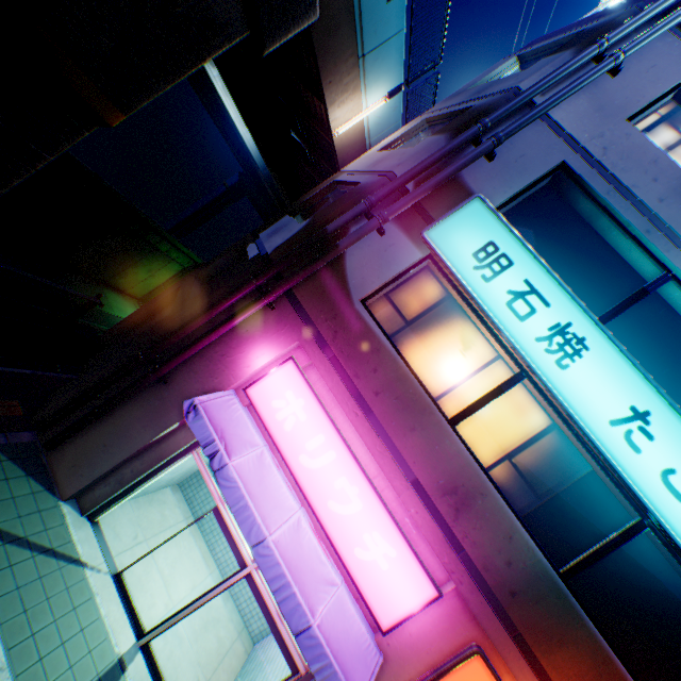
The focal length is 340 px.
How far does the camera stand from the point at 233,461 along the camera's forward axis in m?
5.62

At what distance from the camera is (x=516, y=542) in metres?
5.25

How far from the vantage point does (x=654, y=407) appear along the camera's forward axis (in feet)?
17.3

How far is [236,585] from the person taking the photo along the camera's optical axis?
883cm

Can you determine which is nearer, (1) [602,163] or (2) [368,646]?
(2) [368,646]

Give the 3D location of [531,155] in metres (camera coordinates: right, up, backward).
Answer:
(3.63, 3.51, -6.47)

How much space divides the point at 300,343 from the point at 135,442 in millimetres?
3649

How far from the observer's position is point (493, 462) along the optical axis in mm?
6086

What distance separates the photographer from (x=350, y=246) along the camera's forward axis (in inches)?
249

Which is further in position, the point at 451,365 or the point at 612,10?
the point at 612,10

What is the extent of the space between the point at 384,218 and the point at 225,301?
333cm

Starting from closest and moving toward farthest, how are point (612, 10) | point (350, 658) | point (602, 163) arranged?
point (350, 658)
point (602, 163)
point (612, 10)

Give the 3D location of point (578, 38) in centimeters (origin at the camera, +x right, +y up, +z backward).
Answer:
(501, 636, -718)

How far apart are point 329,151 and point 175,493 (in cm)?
1228

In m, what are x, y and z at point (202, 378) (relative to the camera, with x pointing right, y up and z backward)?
(-2.64, -0.72, -6.51)

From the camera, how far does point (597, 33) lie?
267 inches

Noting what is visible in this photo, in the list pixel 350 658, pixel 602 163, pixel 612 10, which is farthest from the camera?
pixel 612 10

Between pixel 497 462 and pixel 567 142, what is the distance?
6.11 metres

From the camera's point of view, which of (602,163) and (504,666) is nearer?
(504,666)

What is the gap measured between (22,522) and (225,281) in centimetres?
534

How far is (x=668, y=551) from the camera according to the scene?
16.6 feet

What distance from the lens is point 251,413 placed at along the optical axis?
22.3 ft

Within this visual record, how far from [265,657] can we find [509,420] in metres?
7.31
